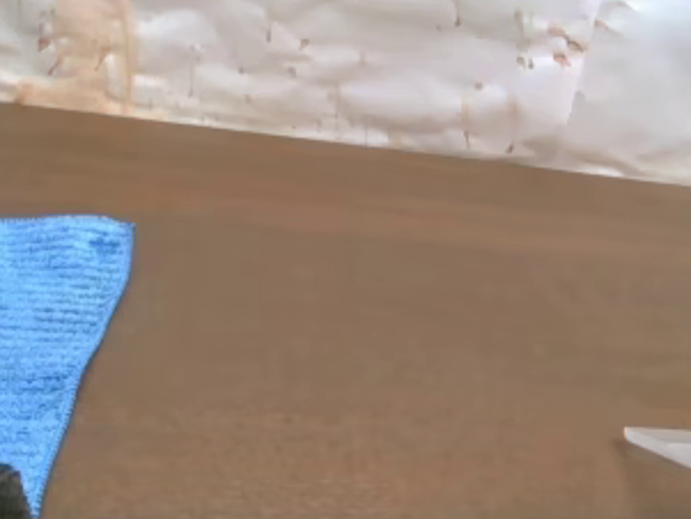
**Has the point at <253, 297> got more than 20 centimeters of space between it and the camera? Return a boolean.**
True

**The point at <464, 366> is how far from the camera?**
39.8 centimeters.

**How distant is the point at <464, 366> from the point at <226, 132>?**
31.0 centimeters.

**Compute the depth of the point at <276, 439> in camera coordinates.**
33.4 centimeters.

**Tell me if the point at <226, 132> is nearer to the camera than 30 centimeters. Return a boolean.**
False

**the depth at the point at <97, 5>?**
56.2 centimeters.

